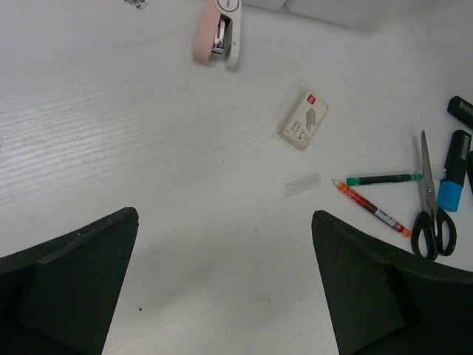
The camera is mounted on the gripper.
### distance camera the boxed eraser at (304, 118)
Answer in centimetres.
29.0

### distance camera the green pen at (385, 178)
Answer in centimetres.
32.9

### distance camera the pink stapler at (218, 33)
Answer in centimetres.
26.2

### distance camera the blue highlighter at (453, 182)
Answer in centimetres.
35.0

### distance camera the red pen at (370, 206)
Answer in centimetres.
32.1

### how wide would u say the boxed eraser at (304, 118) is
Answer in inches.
1.2

